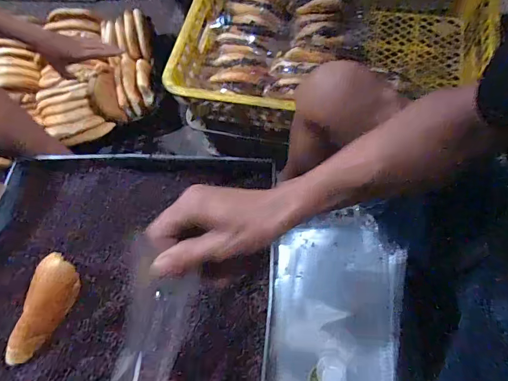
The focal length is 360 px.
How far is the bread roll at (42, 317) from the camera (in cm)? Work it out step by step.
Endpoints: (59, 253), (15, 367)
True size ≈ 16.0 cm
Size in pixels = √((59 − 15)² + (367 − 253)²) = 122 px
Depth = focal length × true size / size in pixels = 360 × 16.0 / 122 = 47.2 cm
